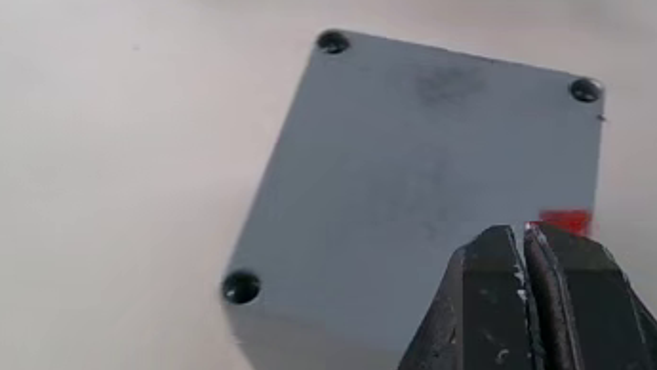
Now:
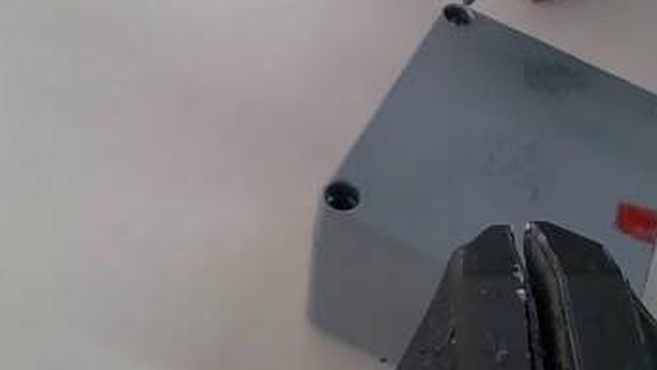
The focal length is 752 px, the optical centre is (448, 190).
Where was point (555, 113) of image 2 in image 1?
[456, 126]
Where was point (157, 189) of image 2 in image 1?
[82, 292]
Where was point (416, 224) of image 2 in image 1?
[325, 295]
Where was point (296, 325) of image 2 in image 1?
out of view
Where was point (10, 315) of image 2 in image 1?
out of view
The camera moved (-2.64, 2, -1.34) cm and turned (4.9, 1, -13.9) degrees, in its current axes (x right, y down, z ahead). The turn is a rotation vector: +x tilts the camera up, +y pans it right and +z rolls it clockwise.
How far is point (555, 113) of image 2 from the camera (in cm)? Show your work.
In image 1: (456, 126)
Lens distortion: small
With the camera's turn undone = (456, 126) rotated by (-4.9, -1, 13.9) degrees = (450, 192)
Parallax in x = 450 - 555 = -105 px
Pixels from centre = 450 - 448 = 2 px
Depth = (focal length × move right - pixels from centre × move ahead) / parallax = (752 × (-2.64) - 2 × (-1.34)) / (-105) = (-1985.28 - (-2.68)) / (-105) = -1982.6 / (-105) = 18.9 cm
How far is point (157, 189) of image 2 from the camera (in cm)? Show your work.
In image 1: (82, 292)
Lens distortion: small
With the camera's turn undone = (82, 292) rotated by (-4.9, -1, 13.9) degrees = (40, 264)
Parallax in x = 40 - 157 = -117 px
Pixels from centre = 40 - 448 = -408 px
Depth = (focal length × move right - pixels from centre × move ahead) / parallax = (752 × (-2.64) - (-408) × (-1.34)) / (-117) = (-1985.28 - 546.72) / (-117) = -2532 / (-117) = 21.6 cm
